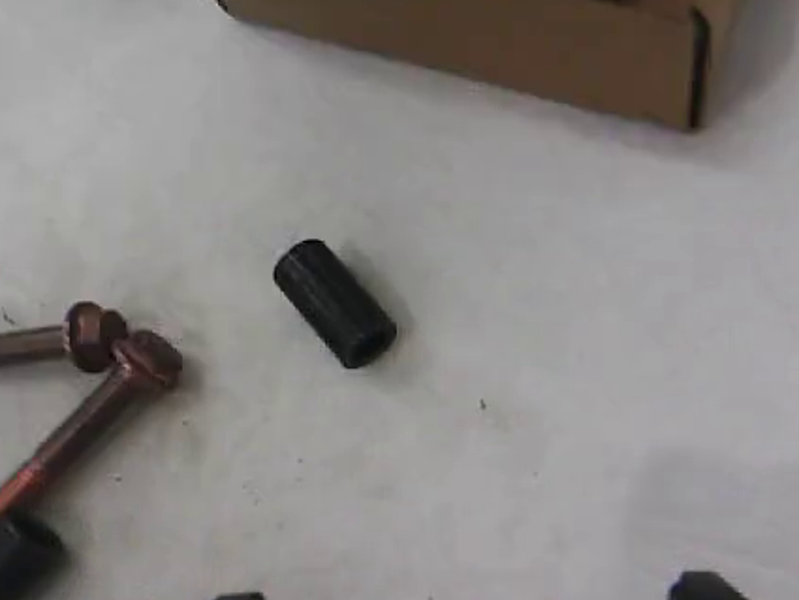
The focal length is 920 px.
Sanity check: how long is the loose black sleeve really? 3.8 cm
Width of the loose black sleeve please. 1.8 cm
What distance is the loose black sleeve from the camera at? 24.4 cm
